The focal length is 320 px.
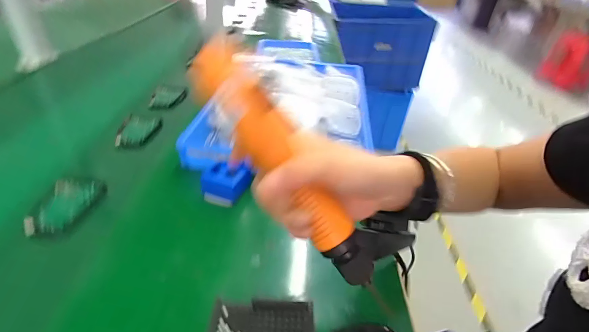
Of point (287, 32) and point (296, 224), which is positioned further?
point (287, 32)

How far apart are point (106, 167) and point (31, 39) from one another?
14.39 inches

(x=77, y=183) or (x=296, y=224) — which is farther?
(x=77, y=183)

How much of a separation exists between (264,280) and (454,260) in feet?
3.763

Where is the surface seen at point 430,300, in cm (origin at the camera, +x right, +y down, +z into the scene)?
(51.9, 51.3, 122.4)

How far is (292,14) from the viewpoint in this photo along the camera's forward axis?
1.715 metres

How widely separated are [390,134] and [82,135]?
1.798 m

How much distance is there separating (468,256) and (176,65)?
4.904 feet

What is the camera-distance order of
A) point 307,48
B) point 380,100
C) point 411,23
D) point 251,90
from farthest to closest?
point 380,100 → point 411,23 → point 307,48 → point 251,90

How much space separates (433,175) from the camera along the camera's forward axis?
0.299m

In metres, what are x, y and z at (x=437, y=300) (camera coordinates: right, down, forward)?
(0.545, 0.512, 1.221)

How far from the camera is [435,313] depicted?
1.202m

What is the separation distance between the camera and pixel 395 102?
1974mm

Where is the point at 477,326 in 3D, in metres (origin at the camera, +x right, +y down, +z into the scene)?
(0.666, 0.584, 1.166)

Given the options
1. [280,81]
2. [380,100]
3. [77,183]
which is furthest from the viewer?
[380,100]

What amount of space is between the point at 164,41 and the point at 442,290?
5.072ft

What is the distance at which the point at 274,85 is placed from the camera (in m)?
0.587

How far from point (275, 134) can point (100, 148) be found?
0.956 metres

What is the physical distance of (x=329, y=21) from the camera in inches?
62.95

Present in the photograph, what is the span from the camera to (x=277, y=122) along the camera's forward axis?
22.4 centimetres

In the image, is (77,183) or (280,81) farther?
(280,81)

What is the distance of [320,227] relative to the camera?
235mm

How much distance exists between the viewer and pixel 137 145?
21.35 inches
